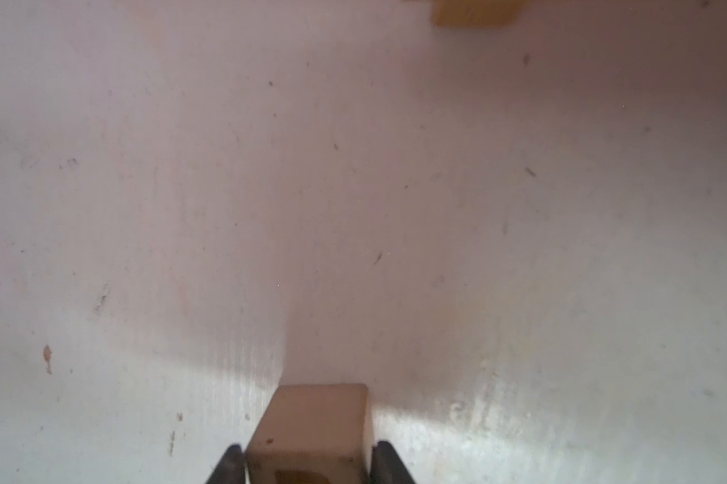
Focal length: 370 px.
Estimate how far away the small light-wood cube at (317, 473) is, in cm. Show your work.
Actual size ≈ 2.7 cm
Opposite edges: (249, 474), (367, 473)
Apparent size = √((367 − 249)² + (474 − 473)²) = 118 px
Depth = focal length × actual size / apparent size = 370 × 2.7 / 118 = 8.5 cm
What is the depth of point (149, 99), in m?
0.11
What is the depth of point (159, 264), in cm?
12.1
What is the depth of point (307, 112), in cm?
10.2
